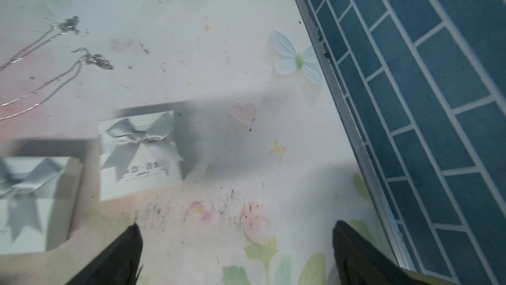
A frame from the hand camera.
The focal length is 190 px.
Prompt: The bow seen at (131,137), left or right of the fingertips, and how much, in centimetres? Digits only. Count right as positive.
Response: -10.7

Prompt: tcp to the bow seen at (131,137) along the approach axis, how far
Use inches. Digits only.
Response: 4.3

